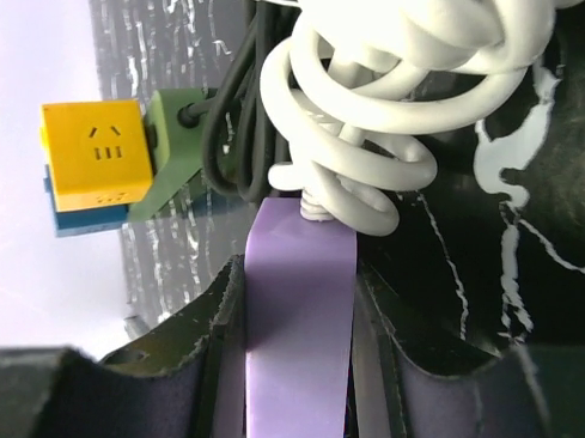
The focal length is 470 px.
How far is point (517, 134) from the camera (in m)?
0.112
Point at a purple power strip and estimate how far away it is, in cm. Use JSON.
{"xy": [300, 262], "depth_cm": 12.6}
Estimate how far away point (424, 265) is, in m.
0.145
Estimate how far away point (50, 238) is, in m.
0.709
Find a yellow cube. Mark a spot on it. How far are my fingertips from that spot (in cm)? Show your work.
Where the fingertips would meet: pixel (301, 269), depth ≈ 14.9 cm
Yellow cube: pixel (93, 140), depth ≈ 29.4 cm
Ahead = object depth − fingertip depth = 29.4 − 14.9 = 14.5 cm
Right of the fingertips ≈ -13.3 cm
Down from the fingertips ≈ -6.2 cm
Straight-line distance = √(ahead² + right² + down²) = √(14.5² + (-13.3)² + (-6.2)²) = 20.6 cm
